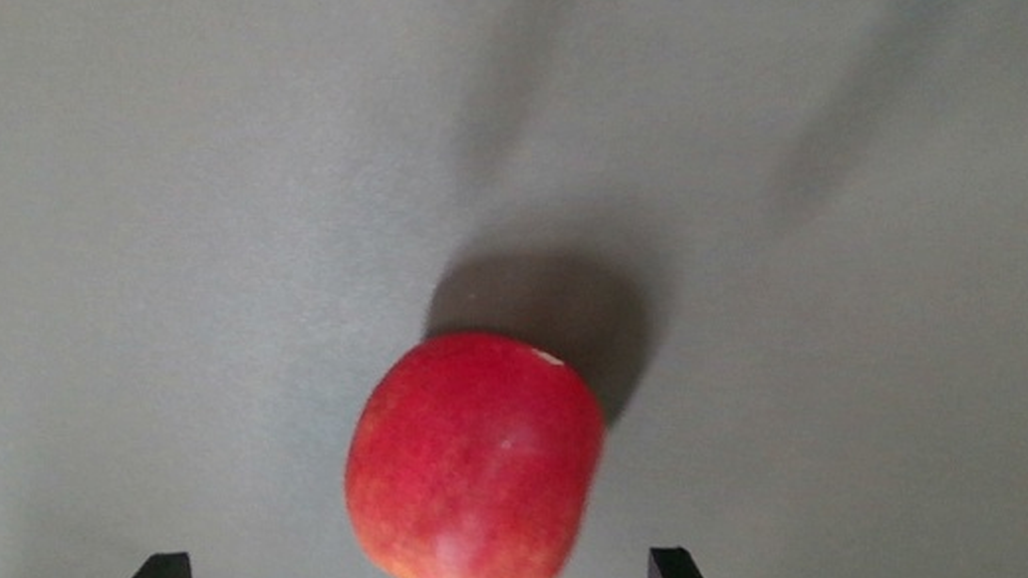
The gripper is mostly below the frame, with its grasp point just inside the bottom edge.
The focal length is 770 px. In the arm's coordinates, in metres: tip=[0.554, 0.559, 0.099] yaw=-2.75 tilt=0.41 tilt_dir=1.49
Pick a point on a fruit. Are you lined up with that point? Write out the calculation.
Fruit: pixel (475, 451)
Spot straight below the gripper: (449, 477)
Gap right in the image ≈ 0.005 m
Gap up in the image ≈ 0.004 m
Image right, in the arm's axes = (cos(yaw), sin(yaw)) = (cos(-2.75), sin(-2.75)) = (-0.924, -0.382)
Image up, in the arm's axes = (-sin(yaw), cos(yaw)) = (0.382, -0.924)
Move = gap right × image right + gap up × image up = 0.005 × (-0.924, -0.382) + 0.004 × (0.382, -0.924) = (-0.003, -0.006) m
Goal = tip + move = (0.554, 0.559) + (-0.003, -0.006) = (0.551, 0.553) m
Distance to move = √((-0.003)² + (-0.006)²) = 0.007 m
Lined up (within 0.02 m)? 0.007 < 0.02, so yes
